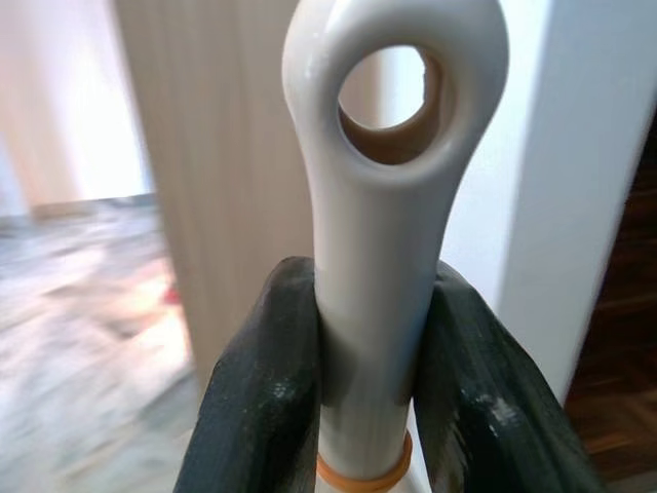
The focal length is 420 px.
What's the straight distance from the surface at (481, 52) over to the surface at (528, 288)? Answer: 18.9 inches
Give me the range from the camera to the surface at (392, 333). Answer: 2.7 inches
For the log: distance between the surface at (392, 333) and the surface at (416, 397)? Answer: 0.7 inches
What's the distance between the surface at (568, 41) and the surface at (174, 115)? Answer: 25.9 inches
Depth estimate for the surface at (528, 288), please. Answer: 19.9 inches
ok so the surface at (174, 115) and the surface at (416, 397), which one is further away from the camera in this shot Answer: the surface at (174, 115)
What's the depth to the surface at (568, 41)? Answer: 15.6 inches
